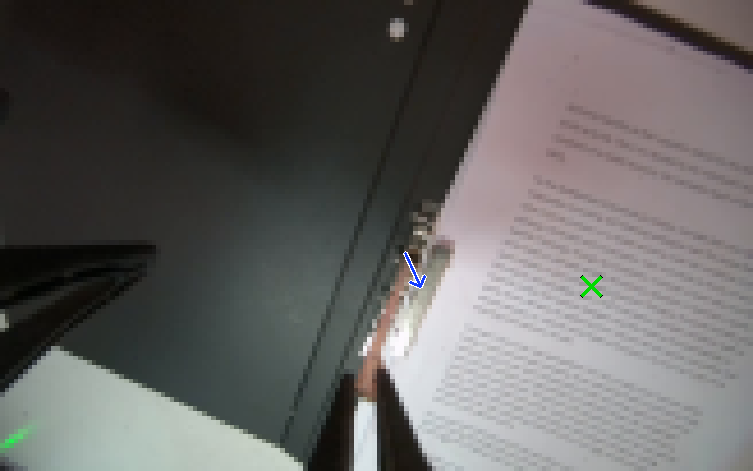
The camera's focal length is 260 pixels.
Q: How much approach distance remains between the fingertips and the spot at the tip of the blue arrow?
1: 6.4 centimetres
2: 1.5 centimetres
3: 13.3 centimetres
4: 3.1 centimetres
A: 1
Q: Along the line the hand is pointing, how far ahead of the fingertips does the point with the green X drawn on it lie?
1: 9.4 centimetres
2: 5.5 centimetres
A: 2
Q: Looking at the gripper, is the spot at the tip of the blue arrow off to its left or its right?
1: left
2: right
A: 2
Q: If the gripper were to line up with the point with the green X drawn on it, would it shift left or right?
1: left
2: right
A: 2
